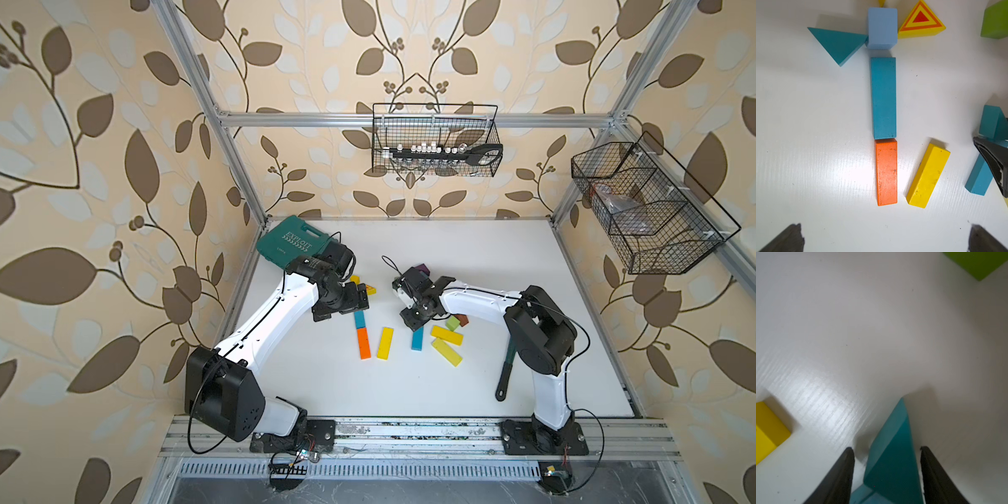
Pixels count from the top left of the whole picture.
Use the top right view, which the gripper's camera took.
[request] how far is the orange bar at pixel (886, 171) away from the gripper tips
Measure in centimetres. No need to be exact. Leave out the unit.
[reply] 14
[request] What's the along-axis gap between the gripper tips and the loose yellow bar at pixel (928, 175)? Measure in centimetres. No need to be exact. Leave out the unit.
[reply] 13
[request] do i go right to grab the loose yellow bar at pixel (928, 175)?
[reply] Yes
[request] Is the teal wedge at pixel (838, 43) or the striped yellow triangle at pixel (920, 21) nearer my end effector?
[reply] teal wedge
[request] What would it take, sideways and vertically, for the arm to point at the pale blue cube at pixel (882, 27)? Measure in centimetres. No need to be exact. Leave out the unit. Positive means right and down.
[reply] [0, -10]
[request] How far does the hand have to reach forward to get level with the teal bar at pixel (883, 97)? Measure in centimetres. No need to be exact. Leave out the unit.
[reply] 14
[request] Along the tool's pointing axis, how far past the tip is the pale blue cube at pixel (882, 27)? Measure in centimetres. No need to be exact. Leave out the unit.
[reply] 14
